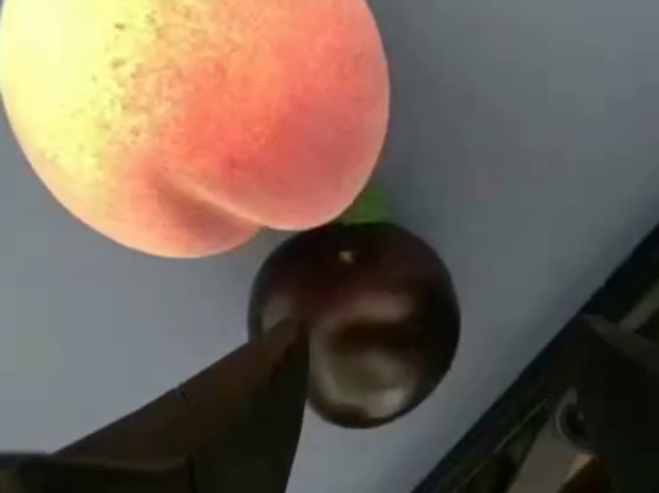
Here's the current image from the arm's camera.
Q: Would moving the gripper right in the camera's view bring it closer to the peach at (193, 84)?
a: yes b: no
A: b
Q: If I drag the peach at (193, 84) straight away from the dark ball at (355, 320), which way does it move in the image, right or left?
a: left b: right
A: a
